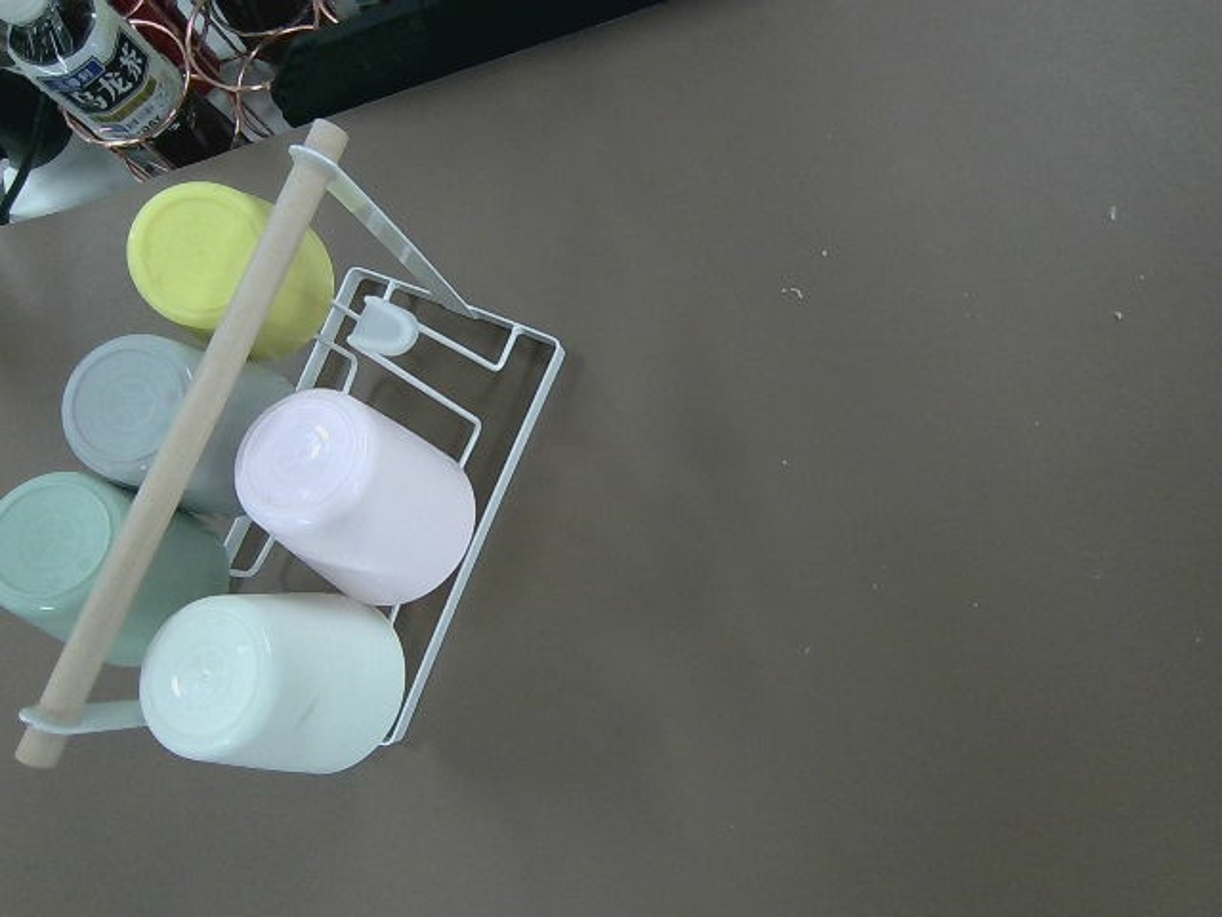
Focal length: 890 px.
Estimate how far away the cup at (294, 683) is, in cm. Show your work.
Actual span ≈ 10.0 cm
Edge pixels: (140, 683), (403, 683)
Span in the image = 403 − 140 = 263 px
Depth = focal length × actual span ÷ span in the image = 890 × 10.0 ÷ 263 = 33.8 cm
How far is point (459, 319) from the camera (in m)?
0.498
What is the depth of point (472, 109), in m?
0.521
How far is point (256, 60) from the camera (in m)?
0.616
